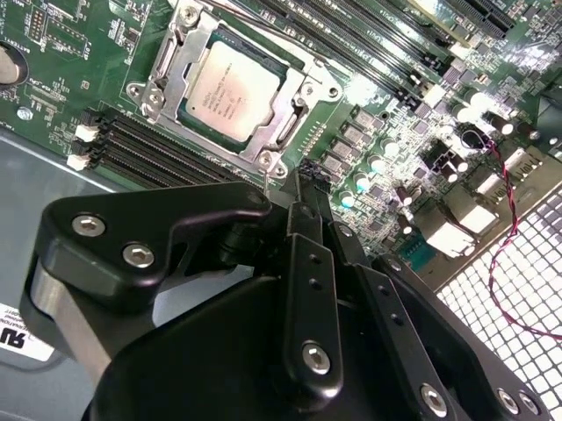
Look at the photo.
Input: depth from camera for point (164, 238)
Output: ~0.078 m
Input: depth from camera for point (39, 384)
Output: ~0.125 m
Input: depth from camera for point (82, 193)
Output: ~0.205 m
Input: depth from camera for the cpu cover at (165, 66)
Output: ~0.179 m
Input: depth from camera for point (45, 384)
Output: ~0.126 m
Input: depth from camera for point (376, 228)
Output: ~0.233 m
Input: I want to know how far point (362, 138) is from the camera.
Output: ~0.200 m
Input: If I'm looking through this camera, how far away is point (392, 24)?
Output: ~0.168 m
